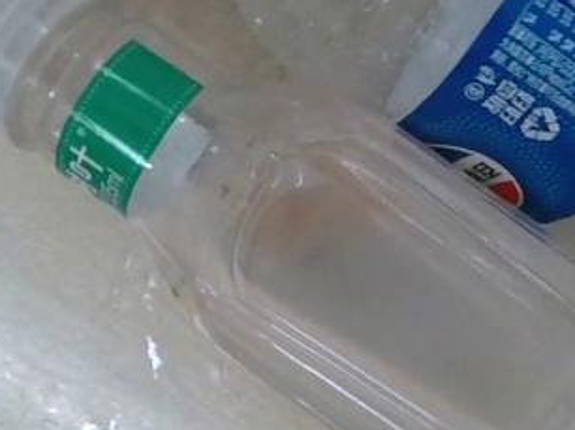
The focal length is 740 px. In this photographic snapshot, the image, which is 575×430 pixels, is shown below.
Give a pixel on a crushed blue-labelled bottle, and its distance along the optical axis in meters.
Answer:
[542,76], 0.134 meters

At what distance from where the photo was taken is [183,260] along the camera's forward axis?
0.480 ft

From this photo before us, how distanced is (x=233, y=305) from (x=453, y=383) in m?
0.044

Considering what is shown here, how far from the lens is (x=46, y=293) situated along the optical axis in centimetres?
20.0

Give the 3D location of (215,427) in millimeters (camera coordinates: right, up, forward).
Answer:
(-20, -58, 205)

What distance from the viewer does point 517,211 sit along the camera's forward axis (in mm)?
149

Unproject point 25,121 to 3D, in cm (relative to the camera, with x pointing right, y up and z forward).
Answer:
(-5.5, 2.0, 15.9)

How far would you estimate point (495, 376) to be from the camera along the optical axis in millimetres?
137

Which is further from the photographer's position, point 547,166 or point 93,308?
point 93,308

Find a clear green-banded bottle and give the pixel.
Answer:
[429, 320]

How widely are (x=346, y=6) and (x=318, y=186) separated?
0.035m

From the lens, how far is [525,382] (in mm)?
137

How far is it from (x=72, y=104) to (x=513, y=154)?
0.291ft

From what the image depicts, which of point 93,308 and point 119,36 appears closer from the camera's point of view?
point 119,36

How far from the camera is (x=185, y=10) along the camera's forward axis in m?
0.188

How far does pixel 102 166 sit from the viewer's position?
0.151 meters

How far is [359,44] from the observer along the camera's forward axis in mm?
142

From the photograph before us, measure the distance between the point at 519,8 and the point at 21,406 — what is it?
0.532 feet
